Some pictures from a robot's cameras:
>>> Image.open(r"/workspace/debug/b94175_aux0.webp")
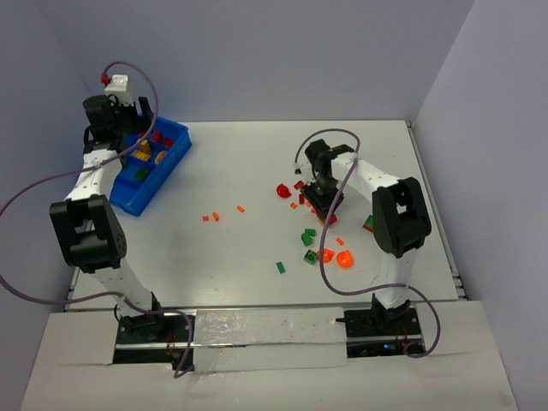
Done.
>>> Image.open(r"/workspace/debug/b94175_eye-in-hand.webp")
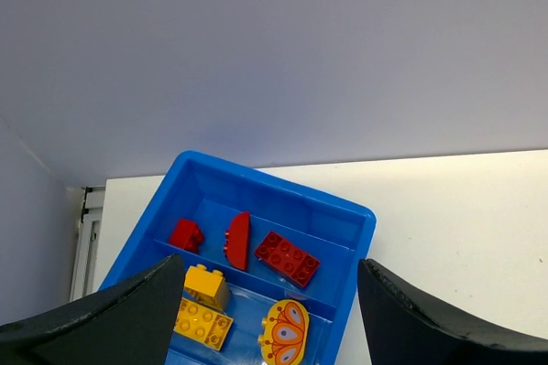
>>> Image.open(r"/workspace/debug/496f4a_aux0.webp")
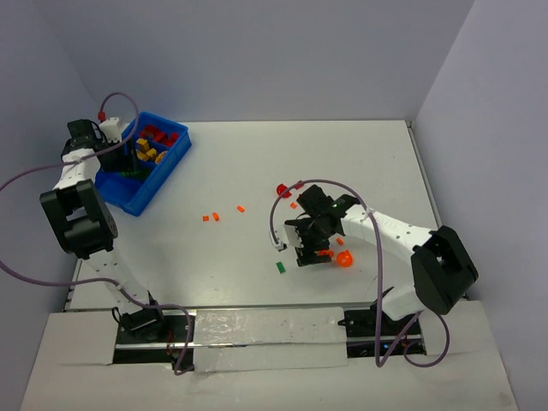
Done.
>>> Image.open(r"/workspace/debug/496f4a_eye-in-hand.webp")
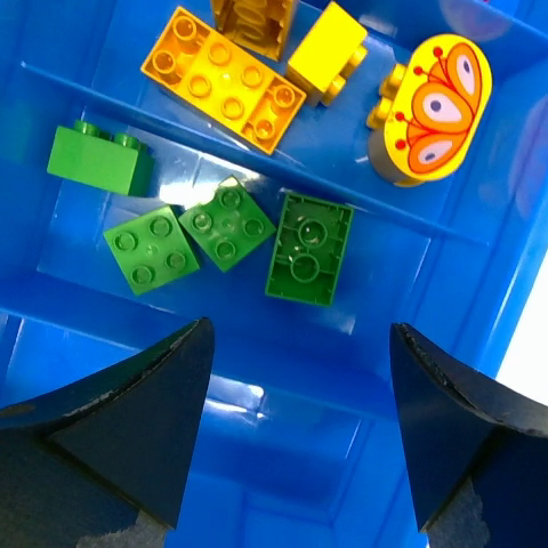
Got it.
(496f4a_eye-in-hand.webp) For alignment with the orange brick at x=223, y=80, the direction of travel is left.
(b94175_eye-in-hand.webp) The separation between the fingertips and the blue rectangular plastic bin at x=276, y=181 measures 19.7 cm.
